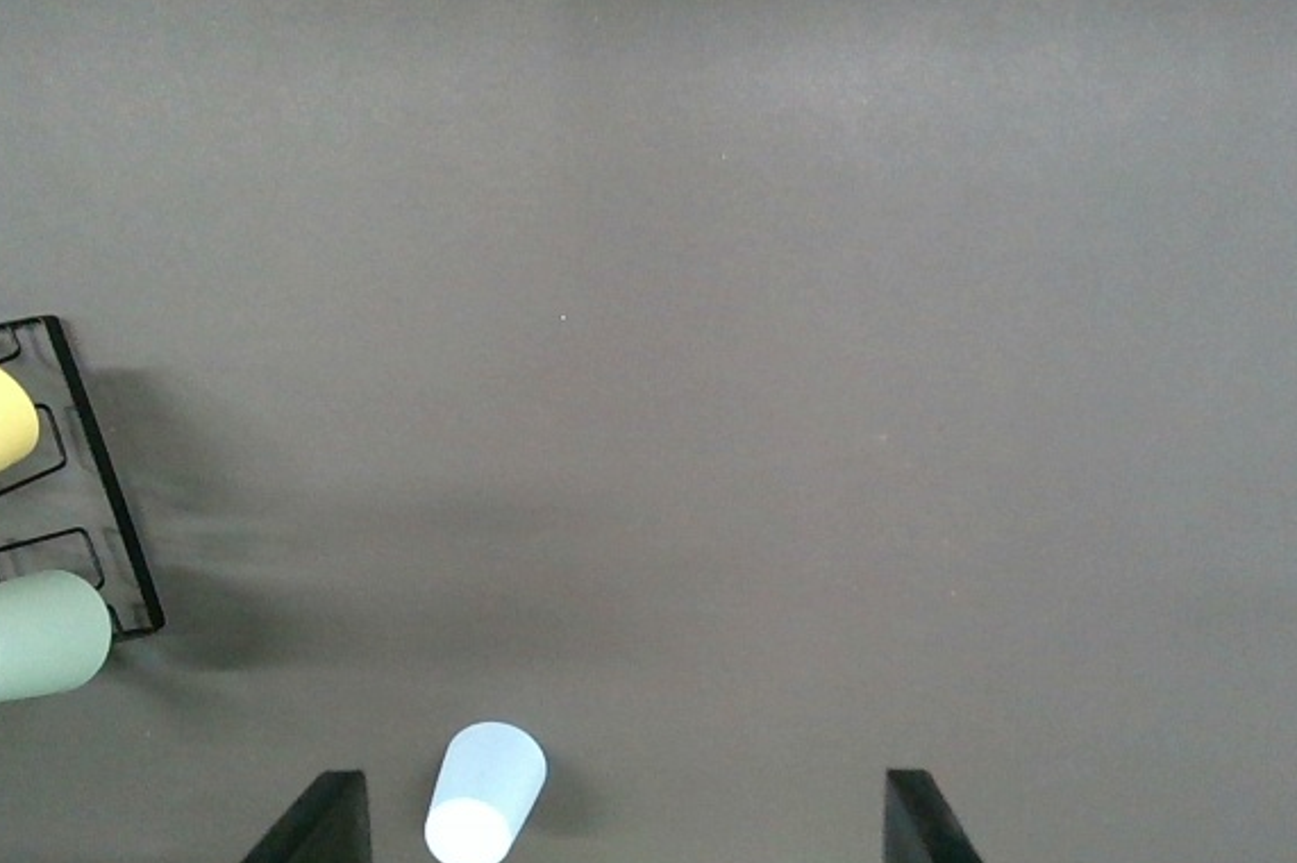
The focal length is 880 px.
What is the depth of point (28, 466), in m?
0.601
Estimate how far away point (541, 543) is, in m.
0.606
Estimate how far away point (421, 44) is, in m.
0.517
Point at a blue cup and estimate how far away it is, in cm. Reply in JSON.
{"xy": [487, 793], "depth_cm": 58.1}
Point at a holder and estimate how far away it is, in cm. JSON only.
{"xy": [96, 489], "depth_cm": 60.5}
